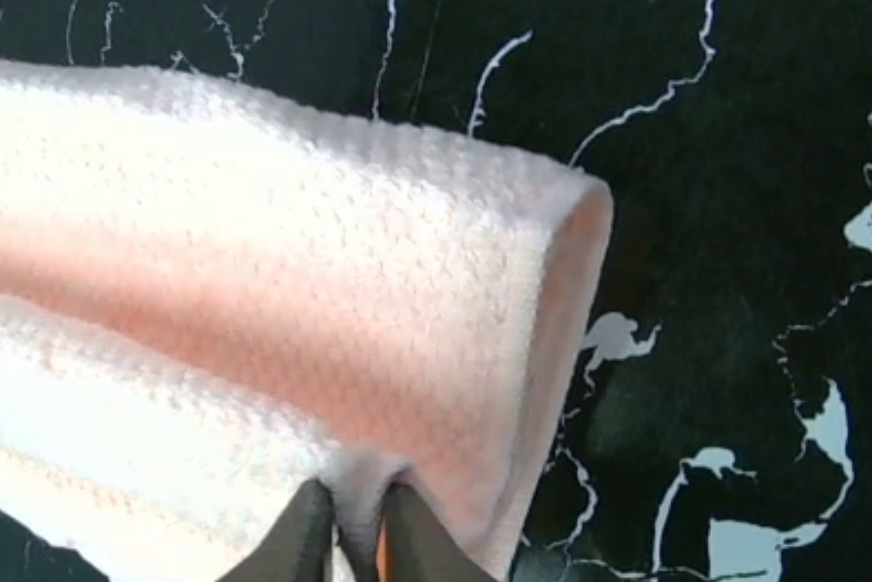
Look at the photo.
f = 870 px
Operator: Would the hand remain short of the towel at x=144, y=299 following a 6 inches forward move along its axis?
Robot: No.
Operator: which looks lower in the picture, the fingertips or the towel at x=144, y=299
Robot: The fingertips.
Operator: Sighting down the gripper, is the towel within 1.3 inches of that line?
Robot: No.
